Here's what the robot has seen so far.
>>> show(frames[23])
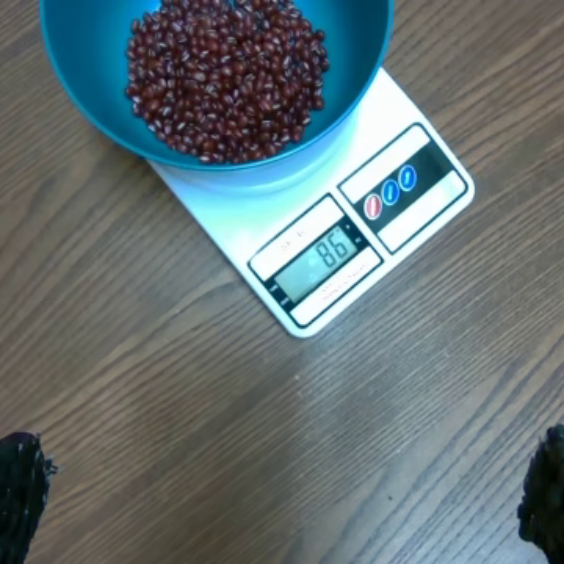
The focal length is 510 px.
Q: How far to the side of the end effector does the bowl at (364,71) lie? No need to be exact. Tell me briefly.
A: For the bowl at (364,71): 35 mm to the right.
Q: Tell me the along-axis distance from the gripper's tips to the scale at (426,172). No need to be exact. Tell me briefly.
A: 249 mm.
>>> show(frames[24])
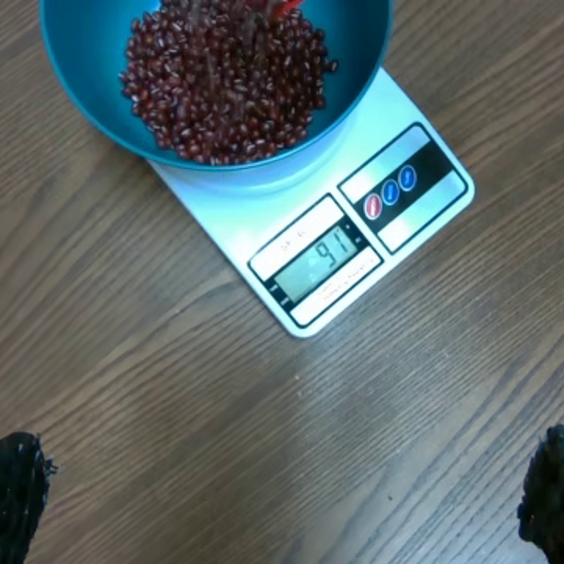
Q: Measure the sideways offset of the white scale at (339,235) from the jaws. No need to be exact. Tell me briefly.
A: From here, 27 mm to the right.
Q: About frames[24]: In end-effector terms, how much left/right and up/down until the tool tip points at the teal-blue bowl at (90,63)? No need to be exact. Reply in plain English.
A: 107 mm to the left and 59 mm up in the gripper's frame.
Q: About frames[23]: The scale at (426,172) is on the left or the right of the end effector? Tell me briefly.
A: Confirmed: right.
